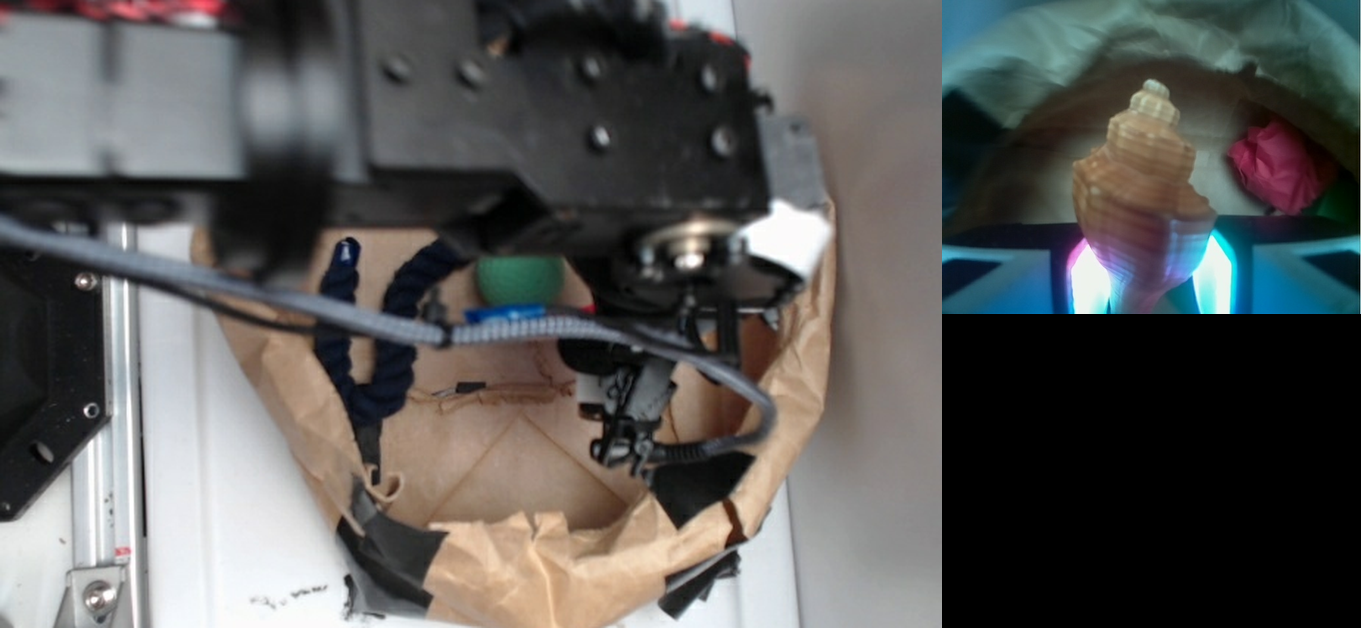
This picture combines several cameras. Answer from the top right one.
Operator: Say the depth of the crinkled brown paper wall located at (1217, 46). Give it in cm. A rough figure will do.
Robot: about 8 cm
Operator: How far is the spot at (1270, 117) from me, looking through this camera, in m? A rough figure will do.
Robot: about 0.12 m
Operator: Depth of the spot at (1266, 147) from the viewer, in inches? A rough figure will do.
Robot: about 5 in
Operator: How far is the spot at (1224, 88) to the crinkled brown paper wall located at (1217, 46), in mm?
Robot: about 63 mm
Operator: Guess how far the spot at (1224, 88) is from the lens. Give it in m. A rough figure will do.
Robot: about 0.14 m
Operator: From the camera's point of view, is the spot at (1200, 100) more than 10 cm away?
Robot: yes
